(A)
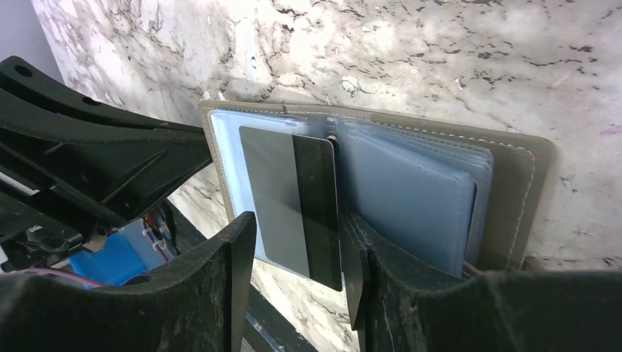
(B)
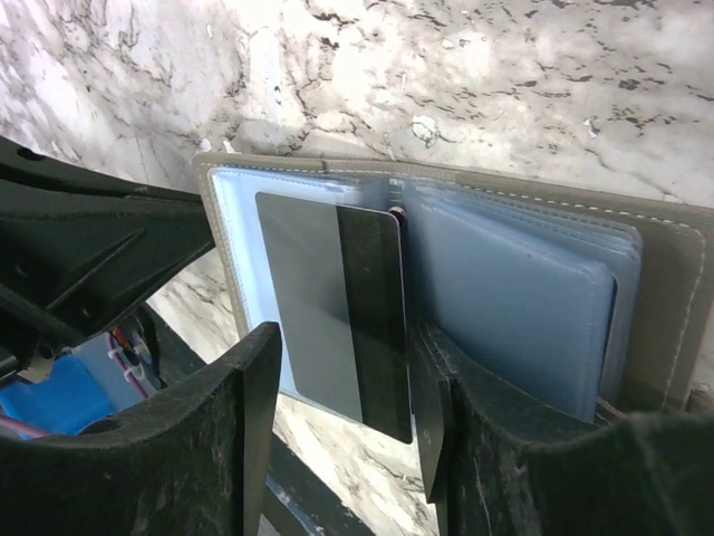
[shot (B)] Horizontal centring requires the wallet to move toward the left.
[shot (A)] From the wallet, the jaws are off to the left as seen in the photo.
